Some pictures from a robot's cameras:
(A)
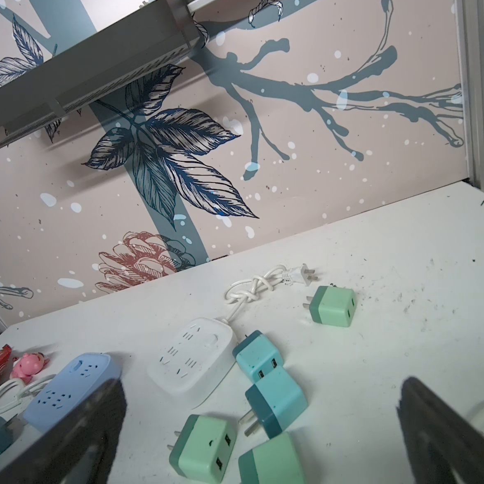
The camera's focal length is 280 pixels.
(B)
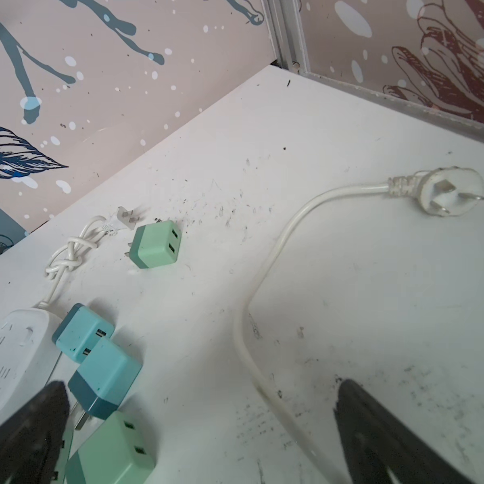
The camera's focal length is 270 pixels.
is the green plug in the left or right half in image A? right
